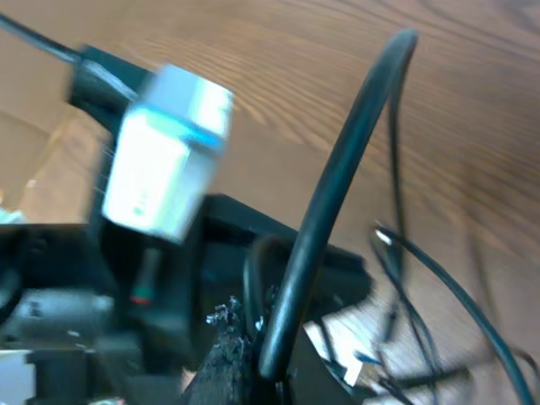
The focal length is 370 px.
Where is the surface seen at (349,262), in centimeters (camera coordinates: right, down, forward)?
(3.6, 2.7, 16.9)

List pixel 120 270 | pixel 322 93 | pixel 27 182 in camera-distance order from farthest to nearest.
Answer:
1. pixel 27 182
2. pixel 322 93
3. pixel 120 270

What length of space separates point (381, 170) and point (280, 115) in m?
0.17

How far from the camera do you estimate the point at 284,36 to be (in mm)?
573

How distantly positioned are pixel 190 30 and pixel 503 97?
0.55 m

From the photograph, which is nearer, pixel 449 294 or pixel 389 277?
pixel 449 294

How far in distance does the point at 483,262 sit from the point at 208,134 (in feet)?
1.17

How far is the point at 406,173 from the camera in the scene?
1.395 feet

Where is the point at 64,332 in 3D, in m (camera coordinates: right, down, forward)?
(-0.084, 0.053, 0.145)

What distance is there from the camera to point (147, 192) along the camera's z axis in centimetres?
11.1

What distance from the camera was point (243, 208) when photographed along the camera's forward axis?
0.549 ft

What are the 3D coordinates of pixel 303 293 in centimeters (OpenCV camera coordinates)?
(0.6, 1.7, 7.0)

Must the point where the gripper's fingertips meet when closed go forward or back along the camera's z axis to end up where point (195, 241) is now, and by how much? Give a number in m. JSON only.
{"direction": "forward", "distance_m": 0.051}

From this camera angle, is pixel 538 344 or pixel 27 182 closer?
pixel 538 344

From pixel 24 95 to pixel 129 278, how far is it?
2.634 feet

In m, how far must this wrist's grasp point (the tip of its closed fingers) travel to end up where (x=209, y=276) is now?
0.05

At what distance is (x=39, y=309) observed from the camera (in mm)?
143

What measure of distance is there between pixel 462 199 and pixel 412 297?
0.12 metres

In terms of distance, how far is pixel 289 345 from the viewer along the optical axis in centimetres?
6.9

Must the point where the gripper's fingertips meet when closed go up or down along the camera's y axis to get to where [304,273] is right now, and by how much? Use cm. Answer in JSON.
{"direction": "up", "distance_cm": 2.1}

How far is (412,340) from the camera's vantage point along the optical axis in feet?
1.24

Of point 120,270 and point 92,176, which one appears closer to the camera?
point 120,270

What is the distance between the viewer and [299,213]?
476 mm

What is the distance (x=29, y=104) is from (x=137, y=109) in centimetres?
84.5

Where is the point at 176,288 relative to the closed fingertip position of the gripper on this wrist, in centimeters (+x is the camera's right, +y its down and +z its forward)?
(-3.0, -0.2, 4.0)

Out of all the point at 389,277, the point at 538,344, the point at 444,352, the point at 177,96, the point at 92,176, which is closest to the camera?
the point at 177,96

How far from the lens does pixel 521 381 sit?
328 millimetres
